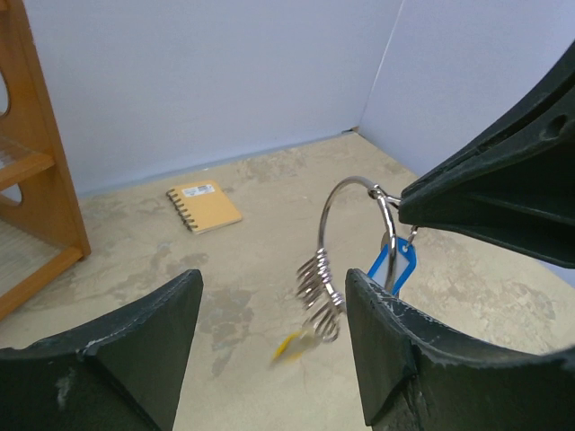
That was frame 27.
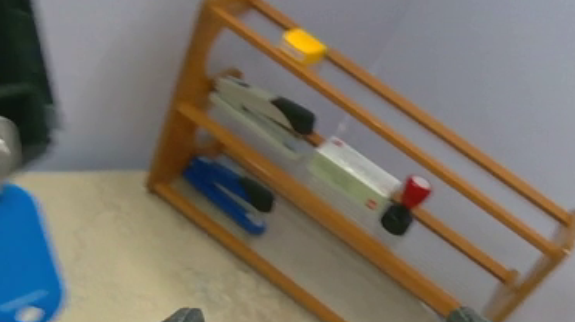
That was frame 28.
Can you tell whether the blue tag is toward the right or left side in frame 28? Left
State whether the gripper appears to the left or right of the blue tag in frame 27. Left
